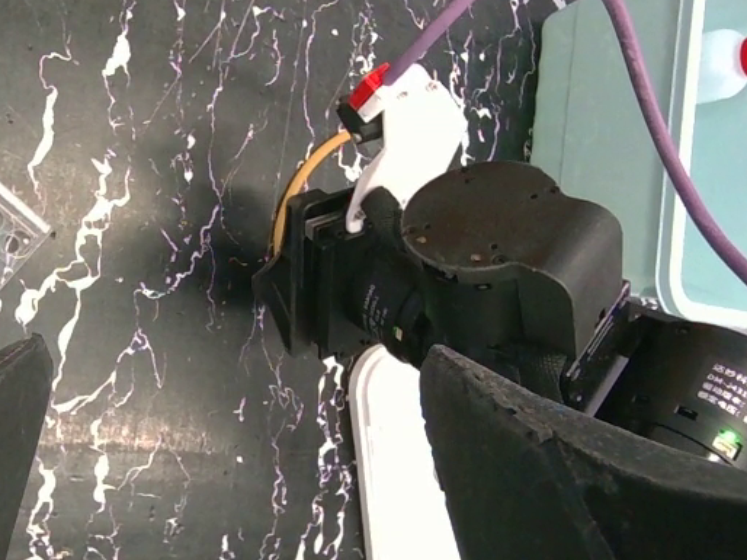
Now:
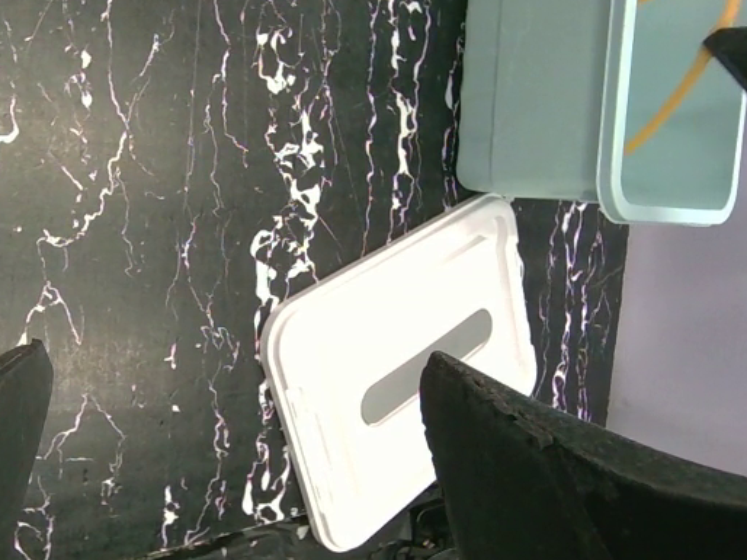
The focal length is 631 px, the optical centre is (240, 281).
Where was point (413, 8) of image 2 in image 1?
[483, 113]
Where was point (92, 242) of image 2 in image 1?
[180, 297]
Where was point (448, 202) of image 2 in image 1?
hidden
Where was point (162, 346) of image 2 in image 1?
[232, 399]
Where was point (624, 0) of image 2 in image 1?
[681, 114]
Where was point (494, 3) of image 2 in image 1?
[560, 113]
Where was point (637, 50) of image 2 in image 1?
[705, 161]
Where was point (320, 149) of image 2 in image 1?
hidden
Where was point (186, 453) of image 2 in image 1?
[246, 503]
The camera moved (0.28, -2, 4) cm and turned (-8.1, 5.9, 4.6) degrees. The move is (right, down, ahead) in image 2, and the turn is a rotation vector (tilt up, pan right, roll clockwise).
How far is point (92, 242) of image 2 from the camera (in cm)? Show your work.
Match in image 1: (180, 297)
Lens distortion: small
Without the rotation = (180, 297) rotated by (8.1, -5.9, -4.6) degrees = (111, 215)
Disparity in y = 215 - 242 = -27 px
Pixels from centre = 215 - 281 = -66 px
Depth = (focal length · move down - pixels from centre · move ahead) / disparity = (631 · (-2) - (-66) · 4) / (-27) = (-1262 - (-264)) / (-27) = -998 / (-27) = 37.0 cm
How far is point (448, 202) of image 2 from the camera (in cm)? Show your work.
Match in image 1: hidden, so can't triangulate
Estimated depth ≈ 53.8 cm
